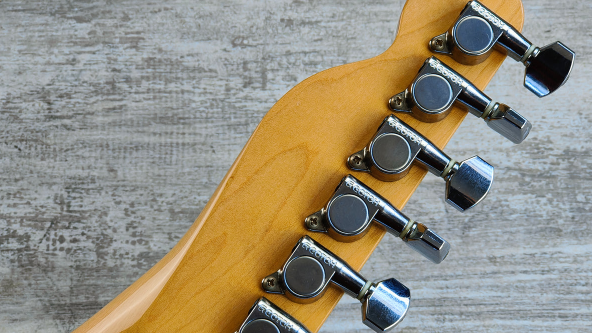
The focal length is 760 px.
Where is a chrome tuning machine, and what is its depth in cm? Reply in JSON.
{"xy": [335, 271], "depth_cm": 25.4}
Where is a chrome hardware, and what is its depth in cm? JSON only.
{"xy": [507, 41], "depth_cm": 26.5}
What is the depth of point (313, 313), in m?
0.263
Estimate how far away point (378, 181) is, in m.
0.268
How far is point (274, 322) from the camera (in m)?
0.251
